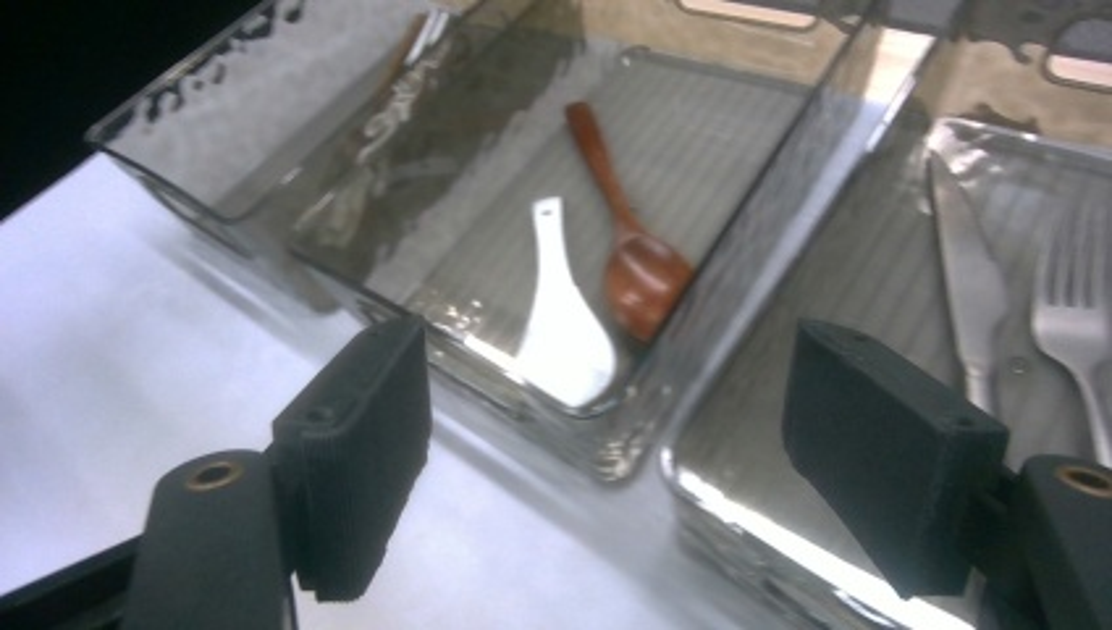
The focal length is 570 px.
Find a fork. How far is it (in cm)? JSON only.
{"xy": [1071, 308], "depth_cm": 22.6}
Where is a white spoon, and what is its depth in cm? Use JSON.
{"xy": [565, 353], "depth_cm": 24.6}
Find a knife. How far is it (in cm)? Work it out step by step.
Location: (971, 269)
Opposite edges: (948, 285), (1000, 277)
Size in pixels = √((1000 − 948)² + (285 − 277)²) = 53 px
Physical size ≈ 2.2 cm
Distance from the camera = focal length × physical size ÷ size in pixels = 570 × 2.2 ÷ 53 = 23.7 cm
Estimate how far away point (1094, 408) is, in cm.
20.5
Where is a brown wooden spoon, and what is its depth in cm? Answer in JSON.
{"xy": [646, 269], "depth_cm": 25.7}
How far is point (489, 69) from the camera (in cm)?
30.4
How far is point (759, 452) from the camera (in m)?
0.220
